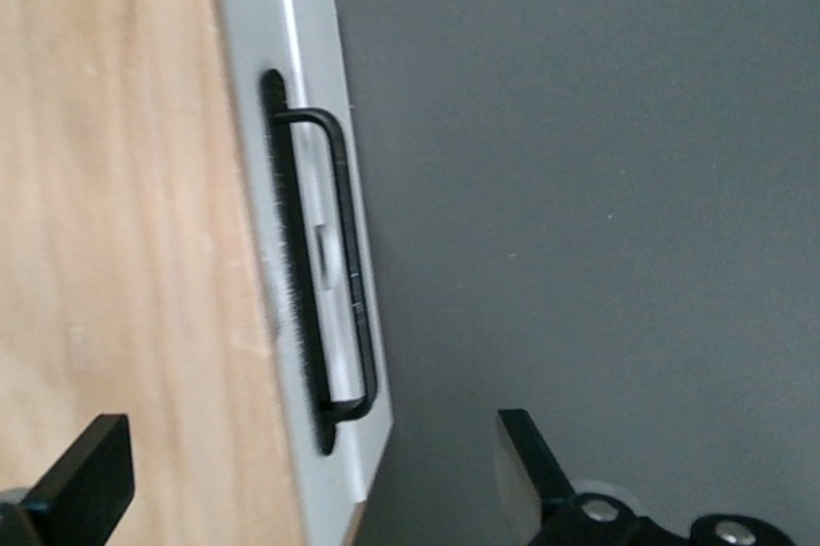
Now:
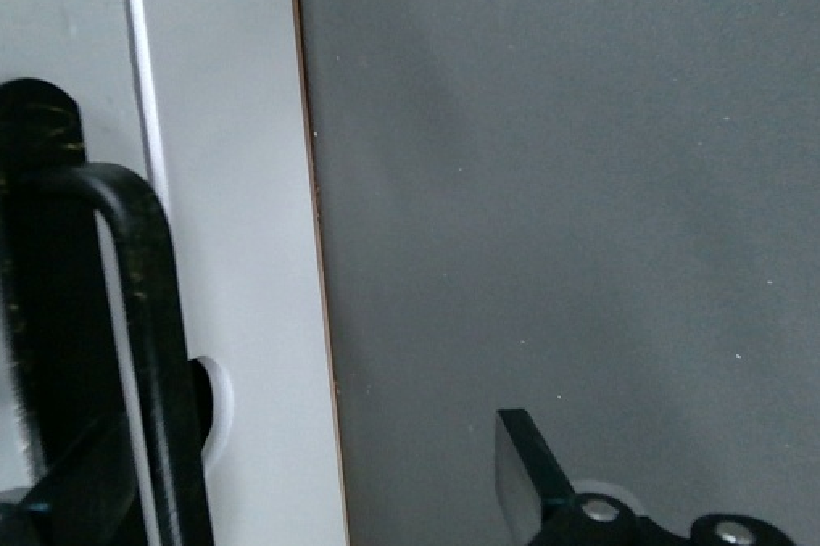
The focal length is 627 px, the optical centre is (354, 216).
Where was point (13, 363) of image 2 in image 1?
[278, 202]
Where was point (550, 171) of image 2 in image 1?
[501, 119]
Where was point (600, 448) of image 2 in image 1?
[542, 285]
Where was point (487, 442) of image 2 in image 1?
[474, 293]
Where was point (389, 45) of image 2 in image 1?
[399, 49]
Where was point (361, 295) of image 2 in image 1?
[388, 208]
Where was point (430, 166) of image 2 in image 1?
[429, 121]
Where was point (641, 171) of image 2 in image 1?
[553, 114]
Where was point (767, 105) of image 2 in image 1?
[616, 72]
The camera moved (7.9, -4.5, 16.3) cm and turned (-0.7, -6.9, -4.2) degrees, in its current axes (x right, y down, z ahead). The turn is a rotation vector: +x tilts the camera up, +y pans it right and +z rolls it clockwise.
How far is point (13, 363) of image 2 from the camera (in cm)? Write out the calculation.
In image 1: (278, 202)
Lens distortion: small
Corrected for the turn = (278, 202) rotated by (0.7, 6.9, 4.2) degrees = (355, 192)
Shift in x = 355 − 13 = 342 px
Pixels from centre = 355 − 354 = 1 px
Depth = (focal length × move right − pixels from centre × move ahead) ÷ shift = (627 × 7.9 − 1 × 16.3) ÷ 342 = (4953.3 − 16.3) ÷ 342 = 4937 ÷ 342 = 14.4 cm
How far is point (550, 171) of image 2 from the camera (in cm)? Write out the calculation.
In image 1: (501, 119)
Lens distortion: small
Corrected for the turn = (501, 119) rotated by (0.7, 6.9, 4.2) degrees = (591, 122)
Shift in y = 122 − 171 = -49 px
Pixels from centre = 122 − 216 = -94 px
Depth = (focal length × move down − pixels from centre × move ahead) ÷ shift = (627 × (-4.5) − (-94) × 16.3) ÷ (-49) = (-2821.5 − (-1532.2)) ÷ (-49) = -1289.3 ÷ (-49) = 26.3 cm
